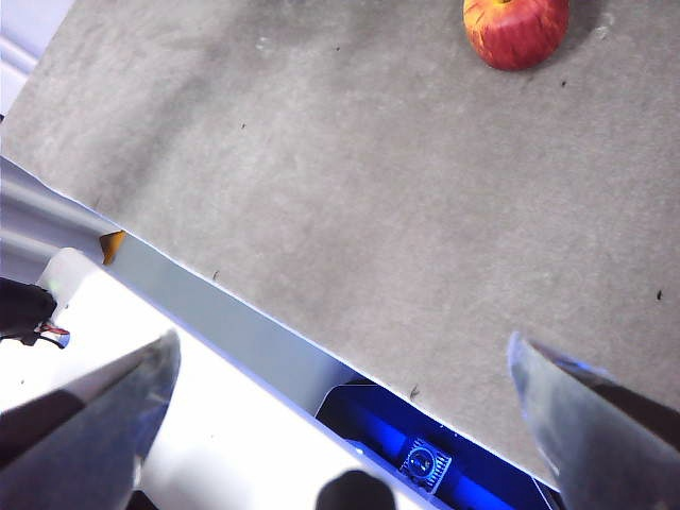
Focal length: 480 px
> How much more forward travel do the fingers need to be level with the apple at x=514, y=31?
9.4 inches
> Work out how much the end effector should move sideways and vertically to point at the apple at x=514, y=31.
4.4 inches to the right and 3.7 inches up
